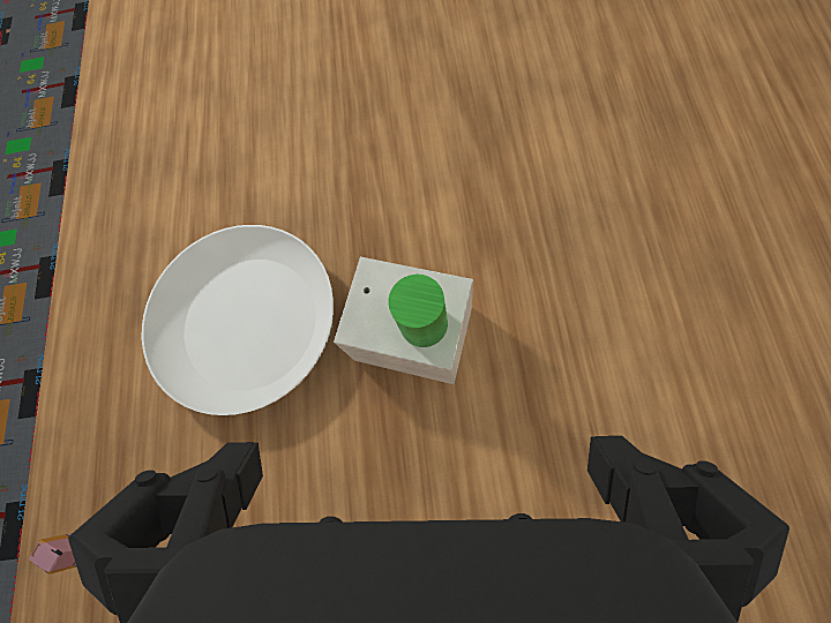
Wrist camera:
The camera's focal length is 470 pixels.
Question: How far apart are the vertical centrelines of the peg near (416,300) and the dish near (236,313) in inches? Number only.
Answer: 6

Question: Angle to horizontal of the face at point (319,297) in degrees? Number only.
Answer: 38

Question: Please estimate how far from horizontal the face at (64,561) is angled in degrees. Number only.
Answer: 89

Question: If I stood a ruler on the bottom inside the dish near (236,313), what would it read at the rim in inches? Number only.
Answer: 1

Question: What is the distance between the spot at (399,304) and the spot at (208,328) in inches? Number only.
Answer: 8

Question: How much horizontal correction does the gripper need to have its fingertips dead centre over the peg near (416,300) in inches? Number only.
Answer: 3

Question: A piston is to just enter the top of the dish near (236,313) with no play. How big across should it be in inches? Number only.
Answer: 6

